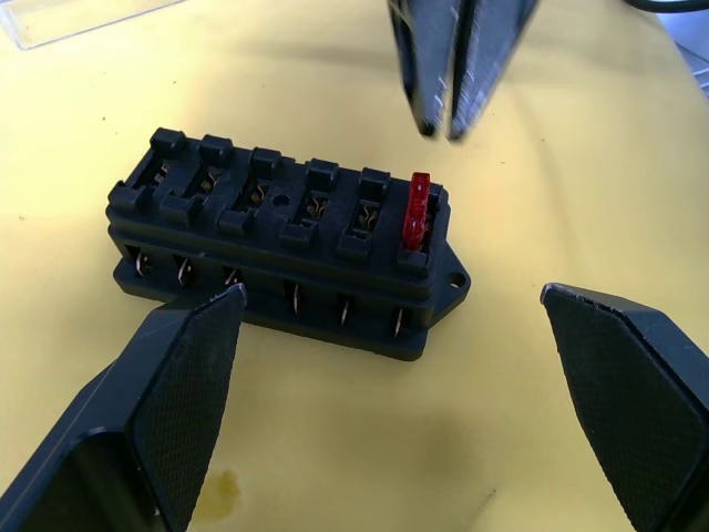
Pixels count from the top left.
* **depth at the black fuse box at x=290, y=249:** 12 centimeters
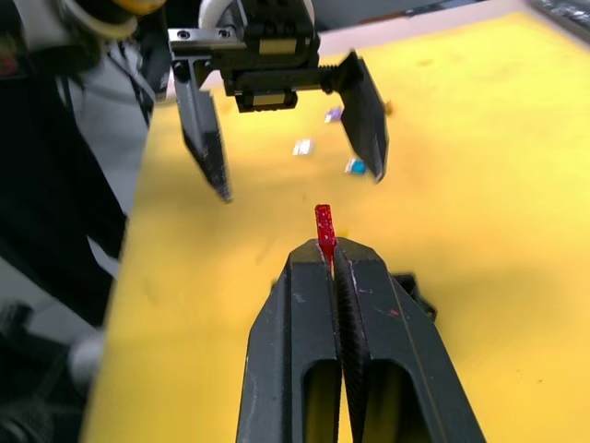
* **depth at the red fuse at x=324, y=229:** 10 centimeters
